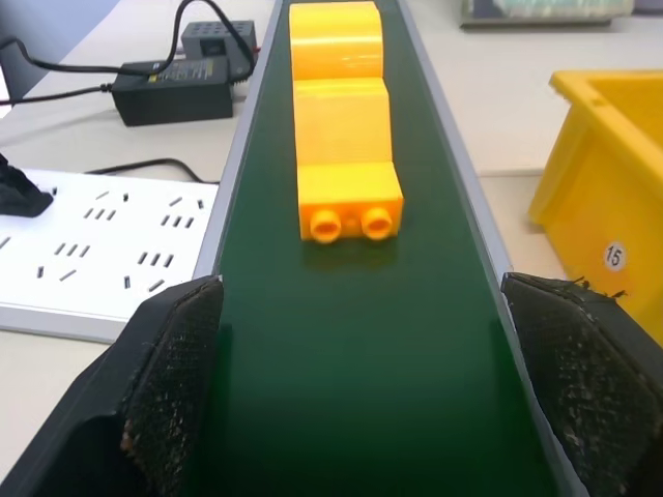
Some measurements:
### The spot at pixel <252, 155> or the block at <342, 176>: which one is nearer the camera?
the block at <342, 176>

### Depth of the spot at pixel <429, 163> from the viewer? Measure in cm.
~16.8 cm

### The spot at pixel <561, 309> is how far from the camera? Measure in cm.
~7.6 cm

